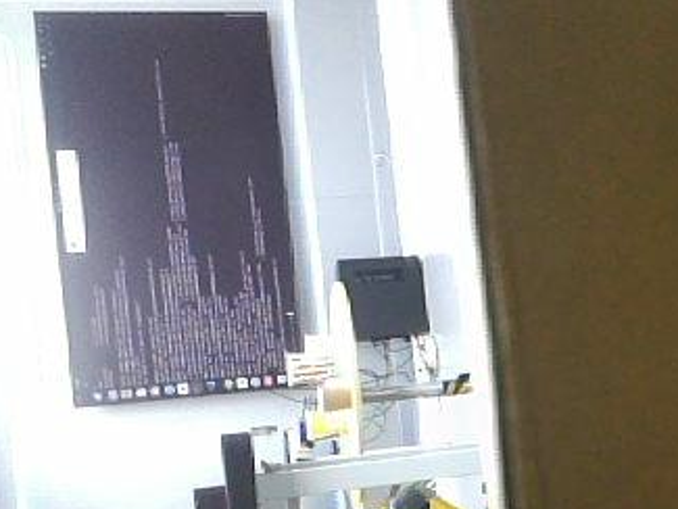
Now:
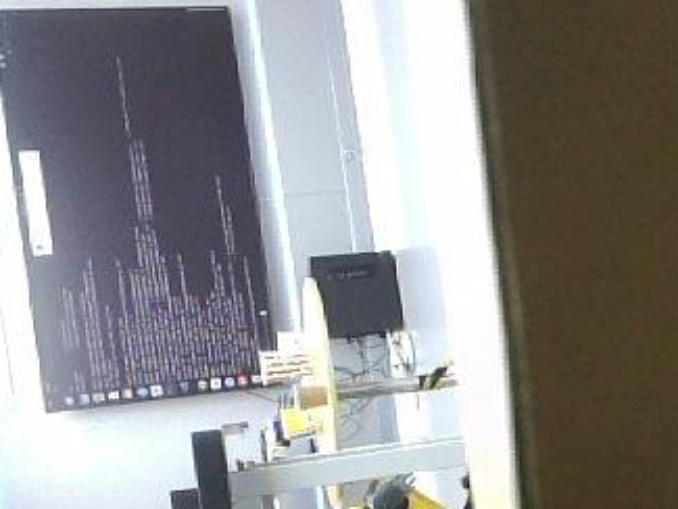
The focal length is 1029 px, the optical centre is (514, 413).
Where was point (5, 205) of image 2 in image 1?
[41, 203]
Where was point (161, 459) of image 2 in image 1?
[186, 457]
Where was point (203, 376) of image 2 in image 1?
[229, 375]
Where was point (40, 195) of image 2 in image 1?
[76, 193]
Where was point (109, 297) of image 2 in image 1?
[140, 295]
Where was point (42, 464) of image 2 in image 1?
[70, 459]
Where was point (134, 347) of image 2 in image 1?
[163, 345]
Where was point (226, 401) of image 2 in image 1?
[251, 401]
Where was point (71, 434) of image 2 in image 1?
[99, 430]
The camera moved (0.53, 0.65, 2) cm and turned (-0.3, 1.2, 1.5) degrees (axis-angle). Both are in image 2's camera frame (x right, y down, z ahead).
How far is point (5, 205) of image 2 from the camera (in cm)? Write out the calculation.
In image 1: (41, 203)
Lens distortion: small
Corrected for the turn = (41, 203) rotated by (0.3, -1.2, -1.5) degrees = (9, 208)
Shift in x = 9 - 5 = 4 px, too small to triangulate
Depth ≈ 518.0 cm
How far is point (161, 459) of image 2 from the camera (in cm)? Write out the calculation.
In image 1: (186, 457)
Lens distortion: small
Corrected for the turn = (186, 457) rotated by (0.3, -1.2, -1.5) degrees = (163, 461)
Shift in x = 163 - 161 = 2 px, too small to triangulate
Depth ≈ 548.6 cm
